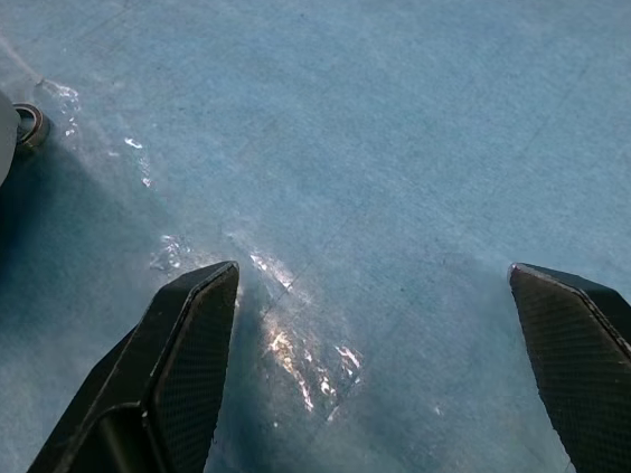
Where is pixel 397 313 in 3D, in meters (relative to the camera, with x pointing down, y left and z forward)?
(0.020, -0.021, 0.112)

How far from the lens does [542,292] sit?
0.087 m

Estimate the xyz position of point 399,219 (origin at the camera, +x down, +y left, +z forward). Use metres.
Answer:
(-0.004, -0.024, 0.123)

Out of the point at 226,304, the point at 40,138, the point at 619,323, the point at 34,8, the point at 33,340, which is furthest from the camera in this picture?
the point at 34,8

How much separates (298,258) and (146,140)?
6.5 centimetres

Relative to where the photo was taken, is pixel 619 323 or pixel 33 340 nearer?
pixel 619 323

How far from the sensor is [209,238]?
126 mm

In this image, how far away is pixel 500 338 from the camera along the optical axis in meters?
0.108

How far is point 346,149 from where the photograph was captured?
136mm

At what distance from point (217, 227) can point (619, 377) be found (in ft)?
0.325

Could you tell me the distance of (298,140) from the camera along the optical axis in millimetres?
138

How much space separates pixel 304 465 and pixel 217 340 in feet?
0.121

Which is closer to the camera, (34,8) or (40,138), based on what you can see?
(40,138)

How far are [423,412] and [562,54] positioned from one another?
13.2 centimetres

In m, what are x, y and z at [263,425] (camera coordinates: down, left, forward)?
(0.043, 0.012, 0.101)

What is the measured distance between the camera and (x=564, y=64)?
15.0 cm

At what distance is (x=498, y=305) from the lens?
0.365 feet

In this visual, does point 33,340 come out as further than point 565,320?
Yes

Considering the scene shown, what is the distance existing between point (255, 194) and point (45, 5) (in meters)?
0.130

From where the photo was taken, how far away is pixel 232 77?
0.503 ft

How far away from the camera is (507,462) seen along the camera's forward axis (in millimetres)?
95

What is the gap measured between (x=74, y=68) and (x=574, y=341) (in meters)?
0.176

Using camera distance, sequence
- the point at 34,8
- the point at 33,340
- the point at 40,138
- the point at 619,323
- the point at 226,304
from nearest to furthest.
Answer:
the point at 619,323
the point at 226,304
the point at 33,340
the point at 40,138
the point at 34,8
